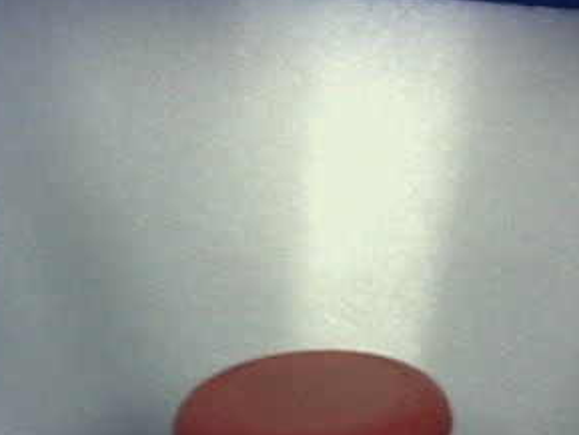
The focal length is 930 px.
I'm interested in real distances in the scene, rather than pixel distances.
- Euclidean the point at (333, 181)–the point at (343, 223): 0.8 centimetres
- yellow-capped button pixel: yellow-capped button not found
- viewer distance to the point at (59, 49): 15.4 centimetres
